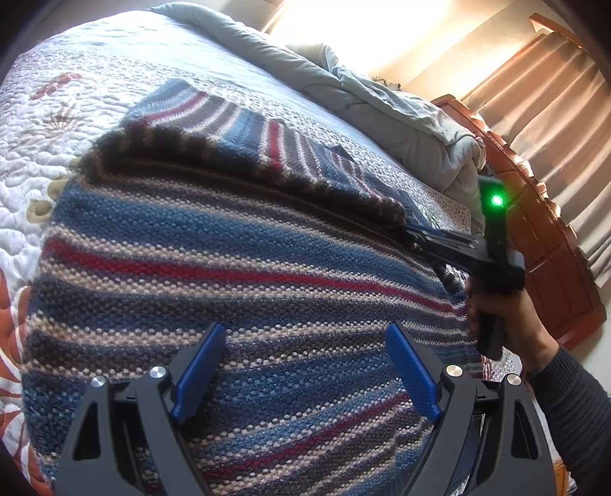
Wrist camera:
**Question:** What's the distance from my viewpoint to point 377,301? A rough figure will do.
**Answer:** 20 centimeters

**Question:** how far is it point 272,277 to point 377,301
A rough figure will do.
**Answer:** 10 centimeters

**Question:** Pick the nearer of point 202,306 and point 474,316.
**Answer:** Point 202,306

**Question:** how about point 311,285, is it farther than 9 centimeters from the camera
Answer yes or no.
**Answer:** Yes

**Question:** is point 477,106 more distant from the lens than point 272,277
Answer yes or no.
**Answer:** Yes

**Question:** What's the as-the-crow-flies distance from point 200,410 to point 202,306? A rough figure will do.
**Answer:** 5 centimeters

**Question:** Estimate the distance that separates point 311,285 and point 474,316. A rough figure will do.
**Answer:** 22 centimeters

